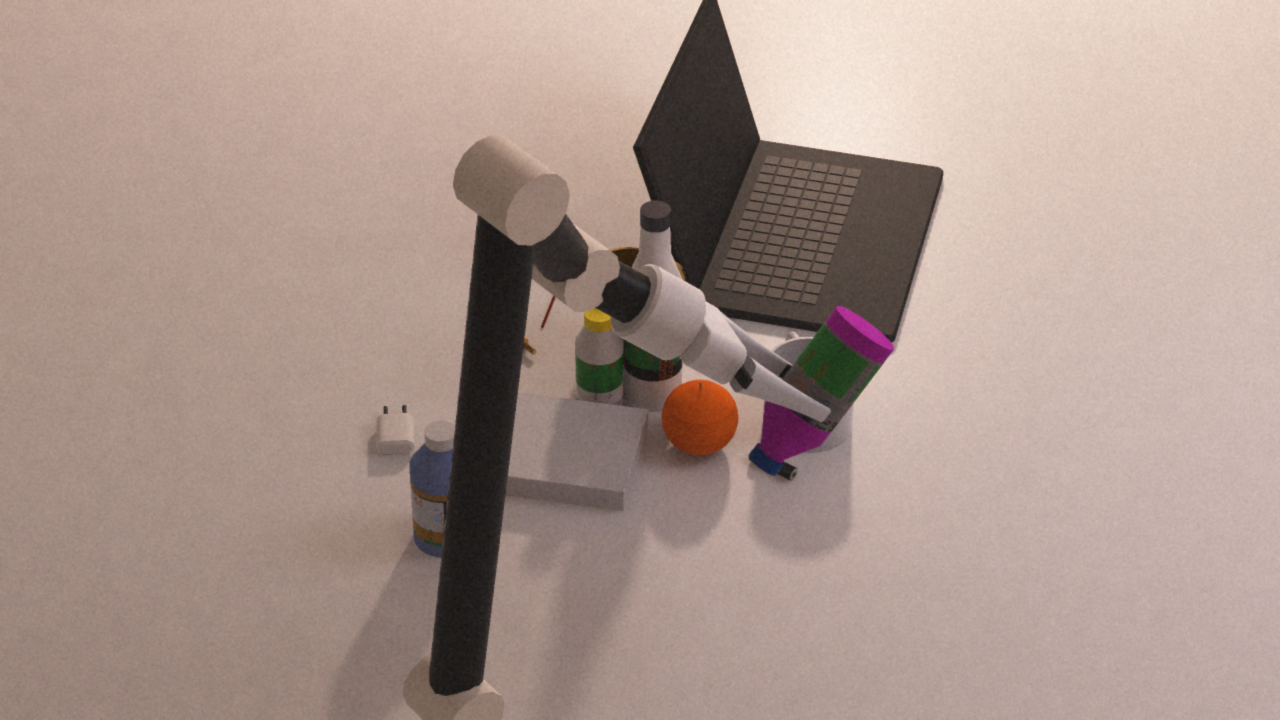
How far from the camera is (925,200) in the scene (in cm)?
284.7

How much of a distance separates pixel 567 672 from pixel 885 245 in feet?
2.38

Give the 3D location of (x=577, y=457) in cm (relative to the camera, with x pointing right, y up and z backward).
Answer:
(-6.1, -9.6, -247.5)

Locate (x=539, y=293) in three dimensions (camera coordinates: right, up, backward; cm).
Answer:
(-10.9, 7.2, -272.5)

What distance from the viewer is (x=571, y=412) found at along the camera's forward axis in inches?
99.56

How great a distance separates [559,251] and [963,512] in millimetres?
674

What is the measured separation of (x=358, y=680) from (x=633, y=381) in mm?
461

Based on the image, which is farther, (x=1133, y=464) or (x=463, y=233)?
(x=463, y=233)

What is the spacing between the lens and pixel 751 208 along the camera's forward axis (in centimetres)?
283.0

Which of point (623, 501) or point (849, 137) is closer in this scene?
point (623, 501)

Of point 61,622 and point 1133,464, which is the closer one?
point 61,622

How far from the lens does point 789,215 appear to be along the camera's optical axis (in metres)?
2.82

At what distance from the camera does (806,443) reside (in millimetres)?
2194

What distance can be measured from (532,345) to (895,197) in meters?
0.48

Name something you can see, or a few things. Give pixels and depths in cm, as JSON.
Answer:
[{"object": "laptop", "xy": [776, 202], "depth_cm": 284.0}, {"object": "bottle", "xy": [598, 361], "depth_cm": 251.5}]

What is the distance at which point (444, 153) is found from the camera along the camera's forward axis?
9.625 feet

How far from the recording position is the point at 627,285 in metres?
2.08

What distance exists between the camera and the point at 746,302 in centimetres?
269.6
